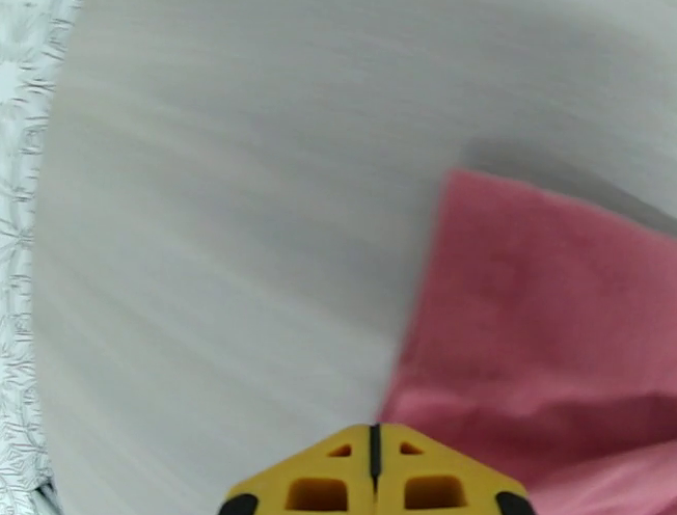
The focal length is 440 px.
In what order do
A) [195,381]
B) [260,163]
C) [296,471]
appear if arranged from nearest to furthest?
[296,471] → [260,163] → [195,381]

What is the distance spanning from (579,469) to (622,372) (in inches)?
1.27

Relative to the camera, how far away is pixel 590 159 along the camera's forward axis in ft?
0.30

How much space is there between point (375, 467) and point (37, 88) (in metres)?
0.27

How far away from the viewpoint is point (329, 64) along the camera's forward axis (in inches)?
4.48

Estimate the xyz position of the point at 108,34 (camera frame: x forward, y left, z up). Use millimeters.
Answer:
(148, 101, 94)

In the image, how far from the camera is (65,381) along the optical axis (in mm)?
191

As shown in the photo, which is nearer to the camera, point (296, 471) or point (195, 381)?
point (296, 471)

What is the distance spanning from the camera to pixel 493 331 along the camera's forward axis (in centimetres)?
10.6

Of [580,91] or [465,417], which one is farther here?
[465,417]

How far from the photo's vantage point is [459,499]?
0.07 meters

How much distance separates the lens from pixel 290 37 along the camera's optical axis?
0.12m

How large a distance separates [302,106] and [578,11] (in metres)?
0.08

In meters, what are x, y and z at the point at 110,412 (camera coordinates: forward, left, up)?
(0.176, 0.110, -0.075)

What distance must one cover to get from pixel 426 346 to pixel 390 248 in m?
0.03

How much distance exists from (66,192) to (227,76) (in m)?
0.10

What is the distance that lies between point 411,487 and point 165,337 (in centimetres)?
11.4

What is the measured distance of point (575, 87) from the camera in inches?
3.56

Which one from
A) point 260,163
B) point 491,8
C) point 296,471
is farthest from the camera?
point 260,163

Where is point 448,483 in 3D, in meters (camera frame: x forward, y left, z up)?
(0.069, -0.019, -0.041)

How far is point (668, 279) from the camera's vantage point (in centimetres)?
8.7

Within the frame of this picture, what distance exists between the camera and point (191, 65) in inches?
5.19

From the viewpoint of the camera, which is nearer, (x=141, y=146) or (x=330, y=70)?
(x=330, y=70)
